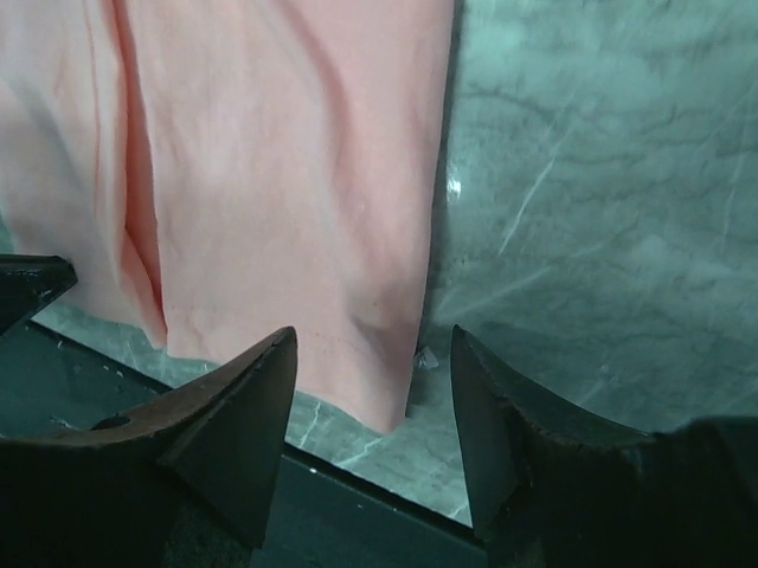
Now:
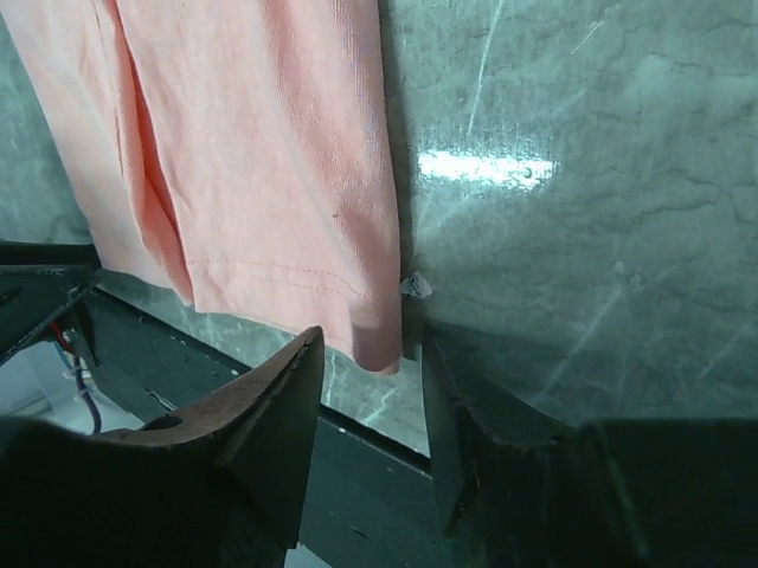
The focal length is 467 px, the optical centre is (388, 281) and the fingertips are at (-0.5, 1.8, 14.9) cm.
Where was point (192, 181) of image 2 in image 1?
[189, 232]
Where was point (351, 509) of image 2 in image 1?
[308, 541]
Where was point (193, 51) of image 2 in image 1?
[220, 116]
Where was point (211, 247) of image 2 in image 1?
[199, 296]
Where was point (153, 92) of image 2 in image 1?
[162, 142]
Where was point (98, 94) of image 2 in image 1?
[76, 121]
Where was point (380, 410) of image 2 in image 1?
[361, 455]
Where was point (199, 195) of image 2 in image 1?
[195, 246]
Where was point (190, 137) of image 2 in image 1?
[196, 191]
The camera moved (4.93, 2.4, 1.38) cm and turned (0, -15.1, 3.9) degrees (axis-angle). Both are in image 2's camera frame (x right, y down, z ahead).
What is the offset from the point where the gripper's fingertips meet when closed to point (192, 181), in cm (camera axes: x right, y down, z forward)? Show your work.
Same point in image 1: (189, 232)
Lens distortion: small
Corrected for the turn = (189, 232) rotated by (0, 15.1, -3.9) degrees = (320, 244)
Shift in x = 320 - 192 = 128 px
Pixels from centre = 320 - 388 = -68 px
Depth = (focal length · move right - pixels from centre · move ahead) / shift = (467 · 4.93 - (-68) · 1.38) / 128 = (2302.31 - (-93.84)) / 128 = 2396.15 / 128 = 18.7 cm
Right of the camera = (x - centre x) · depth / focal length = (192 - 388) · 18.7 / 467 = -7.8 cm
Down from the camera = (y - centre y) · depth / focal length = (181 - 281) · 18.7 / 467 = -4.0 cm
Offset = (right, down, depth) - fingertips = (-7.8, -4.0, 18.7) - (-0.5, 1.8, 14.9) = (-7.3, -5.8, 3.8) cm
Between the fingers? no
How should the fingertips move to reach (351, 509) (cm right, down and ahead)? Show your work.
Same point in image 1: (308, 541)
Lens distortion: small
Corrected for the turn = (308, 541) rotated by (0, 15.1, -3.9) degrees = (450, 540)
Shift in x = 450 - 351 = 99 px
Pixels from centre = 450 - 388 = 62 px
Depth = (focal length · move right - pixels from centre · move ahead) / shift = (467 · 4.93 - 62 · 1.38) / 99 = (2302.31 - 85.56) / 99 = 2216.75 / 99 = 22.4 cm
Right of the camera = (x - centre x) · depth / focal length = (351 - 388) · 22.4 / 467 = -1.8 cm
Down from the camera = (y - centre y) · depth / focal length = (509 - 281) · 22.4 / 467 = 10.9 cm
Offset = (right, down, depth) - fingertips = (-1.8, 10.9, 22.4) - (-0.5, 1.8, 14.9) = (-1.3, 9.1, 7.5) cm
Between the fingers? no
